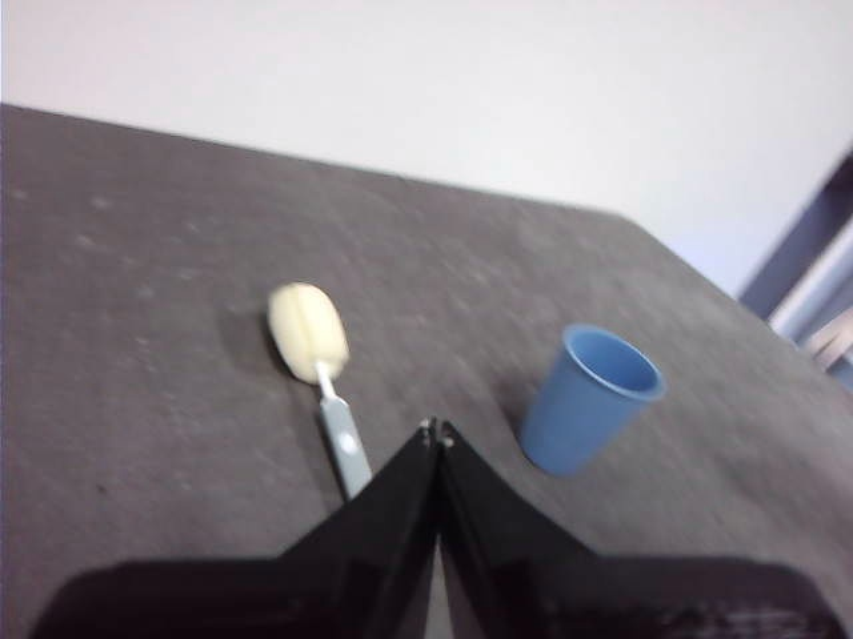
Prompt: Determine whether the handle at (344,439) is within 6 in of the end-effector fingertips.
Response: no

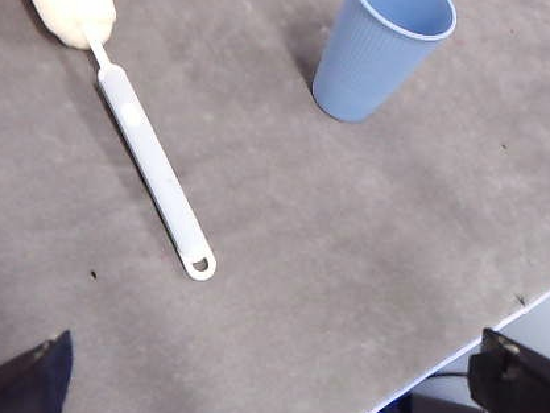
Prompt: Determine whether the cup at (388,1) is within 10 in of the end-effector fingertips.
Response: no

